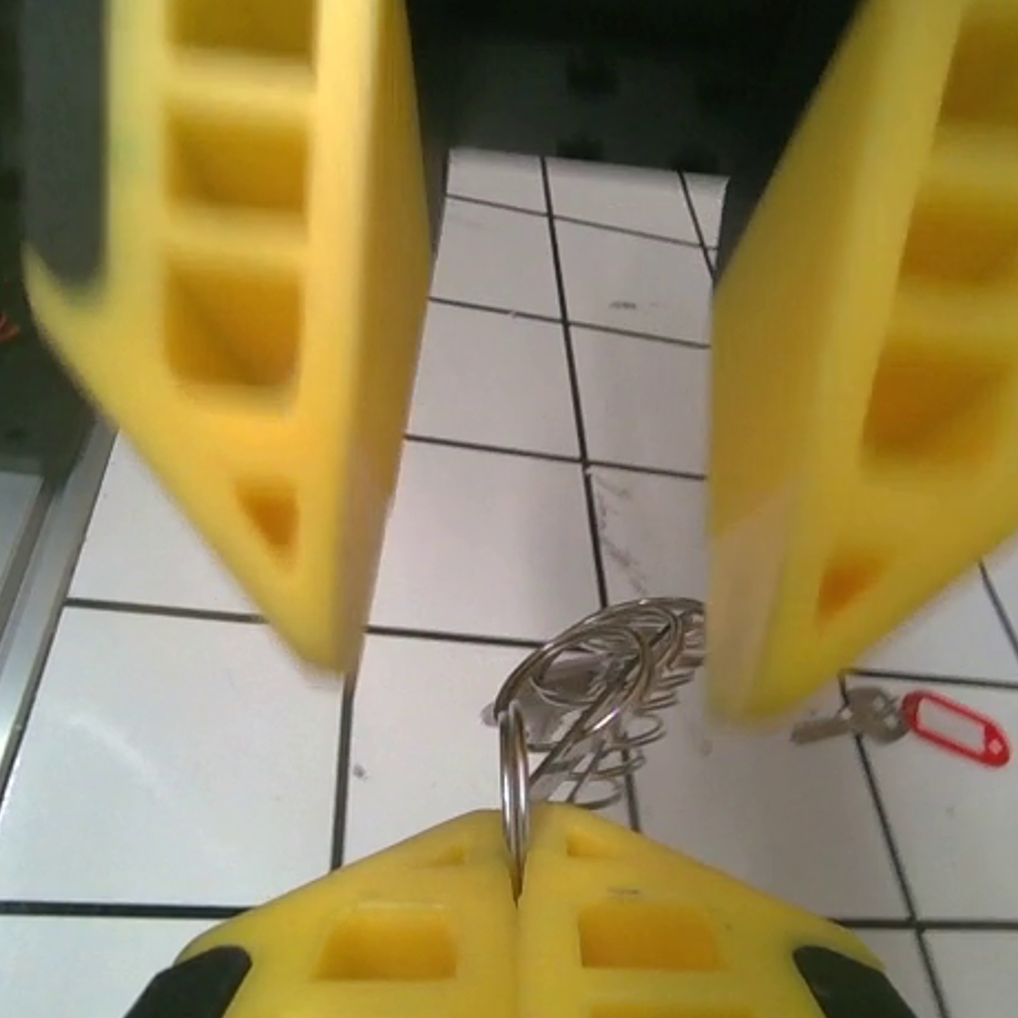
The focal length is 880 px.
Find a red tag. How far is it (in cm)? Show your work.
Position in the image: (939, 720)
Edges: (901, 702), (1010, 752)
Span in the image = sqrt((1010 - 901)**2 + (752 - 702)**2) = 120 px
Physical span ~ 4.9 cm
Depth = focal length * physical span / span in the image = 880 * 4.9 / 120 = 35.9 cm
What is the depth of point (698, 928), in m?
0.069
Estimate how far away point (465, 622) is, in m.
0.332
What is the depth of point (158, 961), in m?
0.239
